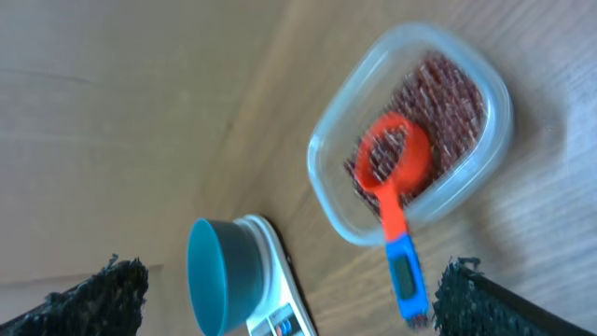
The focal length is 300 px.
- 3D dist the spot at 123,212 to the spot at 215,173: 0.281 metres
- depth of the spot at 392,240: 0.198 metres
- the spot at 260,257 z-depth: 0.427 metres
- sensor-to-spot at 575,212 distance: 0.187 metres
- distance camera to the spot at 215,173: 0.692 metres
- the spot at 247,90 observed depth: 0.569 metres
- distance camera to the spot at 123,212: 0.764 metres
